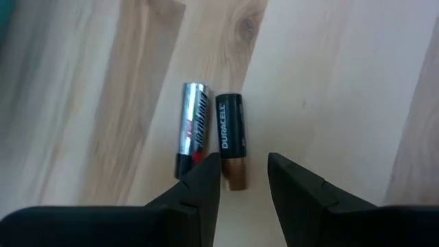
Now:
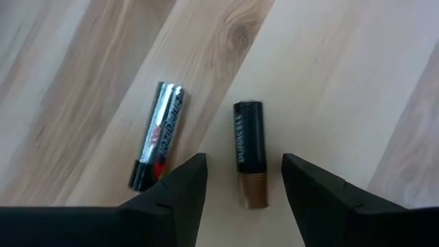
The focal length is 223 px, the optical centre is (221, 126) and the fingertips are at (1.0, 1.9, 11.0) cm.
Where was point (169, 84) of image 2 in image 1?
[192, 84]
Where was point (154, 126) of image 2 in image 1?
[187, 121]
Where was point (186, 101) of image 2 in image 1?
[210, 95]
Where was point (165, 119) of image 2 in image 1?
[195, 114]
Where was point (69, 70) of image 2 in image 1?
[110, 90]
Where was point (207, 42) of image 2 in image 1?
[218, 39]
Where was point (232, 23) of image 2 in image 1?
[237, 18]
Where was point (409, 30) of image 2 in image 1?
out of view
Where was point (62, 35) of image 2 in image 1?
[100, 61]
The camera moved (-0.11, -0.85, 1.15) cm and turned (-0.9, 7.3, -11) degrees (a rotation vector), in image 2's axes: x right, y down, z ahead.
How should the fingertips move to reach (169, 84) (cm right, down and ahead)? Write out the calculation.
In image 1: (192, 84)
Lens distortion: small, but the shift is too small to rely on once the turn is undone
Depth by eye: about 9.9 cm
Right of the camera = (x - centre x) * depth / focal length = (169 - 221) * 9.9 / 223 = -2.3 cm
Down from the camera = (y - centre y) * depth / focal length = (84 - 126) * 9.9 / 223 = -1.9 cm
Offset = (right, down, depth) - fingertips = (-2.3, -1.9, 9.9) - (1.0, 1.9, 11.0) = (-3.3, -3.8, -1.1) cm
Would closing now pinch that exact spot? no
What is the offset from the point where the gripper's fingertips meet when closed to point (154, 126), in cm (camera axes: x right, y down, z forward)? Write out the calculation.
In image 1: (187, 121)
Lens distortion: small
With the camera's turn undone = (187, 121) rotated by (0.9, -7.3, 11) degrees = (159, 108)
Shift in y = 108 - 126 = -18 px
Pixels from centre = 108 - 126 = -18 px
Depth = (focal length * move down - pixels from centre * move ahead) / shift = (223 * (-0.85) - (-18) * 1.15) / (-18) = (-189.55 - (-20.7)) / (-18) = -168.85 / (-18) = 9.4 cm
Right of the camera = (x - centre x) * depth / focal length = (154 - 221) * 9.4 / 223 = -2.8 cm
Down from the camera = (y - centre y) * depth / focal length = (126 - 126) * 9.4 / 223 = 0.0 cm
Offset = (right, down, depth) - fingertips = (-2.8, 0.0, 9.4) - (1.0, 1.9, 11.0) = (-3.8, -1.9, -1.6) cm
Would closing now pinch that exact spot? no
